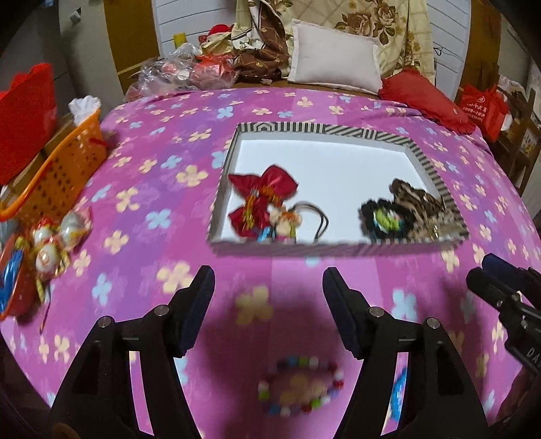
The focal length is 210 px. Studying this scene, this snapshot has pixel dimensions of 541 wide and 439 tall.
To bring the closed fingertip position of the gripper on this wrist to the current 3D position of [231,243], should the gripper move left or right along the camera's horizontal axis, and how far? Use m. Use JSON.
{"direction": "left", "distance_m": 0.034}

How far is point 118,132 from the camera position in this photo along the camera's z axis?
1.365 feet

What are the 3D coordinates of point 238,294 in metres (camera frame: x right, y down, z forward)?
(-0.028, 0.072, 0.194)

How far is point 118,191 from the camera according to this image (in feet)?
0.952

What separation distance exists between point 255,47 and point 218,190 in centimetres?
75.2

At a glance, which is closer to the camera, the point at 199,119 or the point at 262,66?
the point at 199,119

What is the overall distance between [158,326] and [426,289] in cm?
25.8

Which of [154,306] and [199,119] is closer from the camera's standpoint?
[154,306]

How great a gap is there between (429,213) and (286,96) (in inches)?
18.22

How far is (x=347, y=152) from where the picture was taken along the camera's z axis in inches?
12.77

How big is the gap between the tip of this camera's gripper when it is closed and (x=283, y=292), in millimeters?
75

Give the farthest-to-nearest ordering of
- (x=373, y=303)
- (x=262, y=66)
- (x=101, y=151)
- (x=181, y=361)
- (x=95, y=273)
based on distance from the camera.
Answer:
(x=262, y=66), (x=101, y=151), (x=95, y=273), (x=373, y=303), (x=181, y=361)

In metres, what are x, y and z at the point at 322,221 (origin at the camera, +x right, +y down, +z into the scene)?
(0.065, 0.000, 0.241)

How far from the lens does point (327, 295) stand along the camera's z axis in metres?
0.106

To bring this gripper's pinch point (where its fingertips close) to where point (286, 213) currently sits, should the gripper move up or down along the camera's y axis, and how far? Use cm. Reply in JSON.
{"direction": "up", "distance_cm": 4.3}

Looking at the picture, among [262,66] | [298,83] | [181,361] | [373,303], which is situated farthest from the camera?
[298,83]

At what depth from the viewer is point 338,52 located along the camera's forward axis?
621 mm

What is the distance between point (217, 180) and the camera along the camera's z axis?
0.959 ft

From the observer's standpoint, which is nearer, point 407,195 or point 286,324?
point 286,324

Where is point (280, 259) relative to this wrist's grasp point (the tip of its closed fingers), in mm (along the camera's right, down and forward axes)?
(13, 5, 86)

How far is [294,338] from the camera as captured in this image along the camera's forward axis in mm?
166

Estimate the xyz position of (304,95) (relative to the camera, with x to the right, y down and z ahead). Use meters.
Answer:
(0.104, -0.357, 0.507)

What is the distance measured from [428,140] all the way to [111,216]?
700 millimetres

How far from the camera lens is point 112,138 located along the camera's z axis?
0.402 m

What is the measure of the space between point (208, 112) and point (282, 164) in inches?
11.18

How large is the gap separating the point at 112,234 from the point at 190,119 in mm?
331

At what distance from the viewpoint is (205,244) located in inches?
9.00
